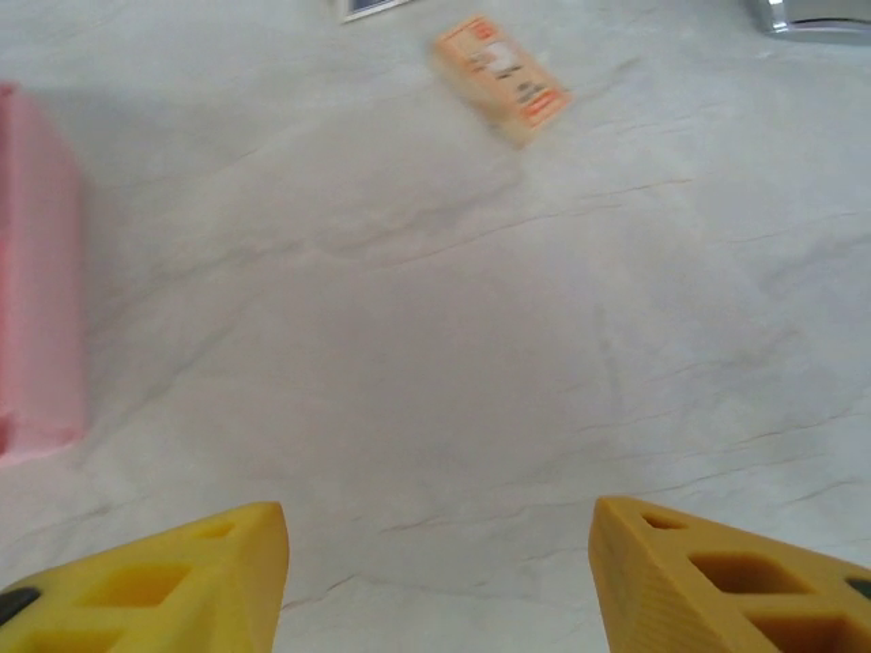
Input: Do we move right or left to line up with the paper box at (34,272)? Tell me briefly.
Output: Left, as far as I can tell.
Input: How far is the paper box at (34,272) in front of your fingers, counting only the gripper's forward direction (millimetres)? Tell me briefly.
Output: 79 mm forward.
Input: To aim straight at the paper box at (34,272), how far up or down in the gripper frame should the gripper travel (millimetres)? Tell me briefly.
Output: 18 mm up in the wrist view.
